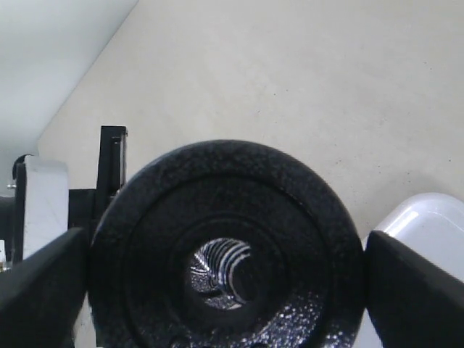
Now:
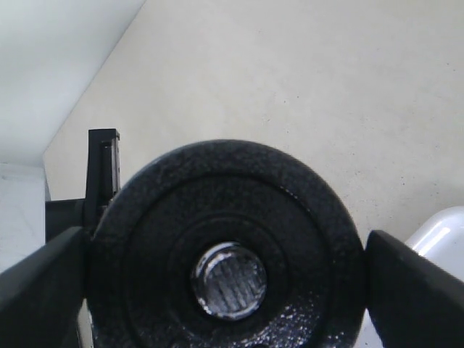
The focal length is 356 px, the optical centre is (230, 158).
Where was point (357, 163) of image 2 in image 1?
[338, 153]
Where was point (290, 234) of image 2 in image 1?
moved
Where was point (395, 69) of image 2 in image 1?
[377, 66]
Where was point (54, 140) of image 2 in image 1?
[49, 127]
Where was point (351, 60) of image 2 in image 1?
[338, 57]
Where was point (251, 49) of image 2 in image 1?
[245, 44]
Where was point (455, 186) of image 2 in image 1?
[425, 175]
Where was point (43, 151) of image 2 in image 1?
[37, 138]
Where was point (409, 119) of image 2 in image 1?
[388, 114]
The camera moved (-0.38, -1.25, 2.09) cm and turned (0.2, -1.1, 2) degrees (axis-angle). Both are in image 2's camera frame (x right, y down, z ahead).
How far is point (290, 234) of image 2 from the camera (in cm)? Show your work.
Match in image 1: it moved, so can't triangulate
Depth ≈ 10.2 cm
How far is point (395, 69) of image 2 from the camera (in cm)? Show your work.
Match in image 1: (377, 66)
Lens distortion: small
With the camera's turn undone = (377, 66) rotated by (-0.2, 1.1, -2) degrees = (382, 61)
Parallax in x = 382 - 395 = -13 px
Pixels from centre = 382 - 230 = 152 px
Depth = (focal length × move right - pixels from centre × move ahead) / parallax = (356 × (-0.38) - 152 × 2.09) / (-13) = (-135.28 - 317.68) / (-13) = -452.96 / (-13) = 34.8 cm
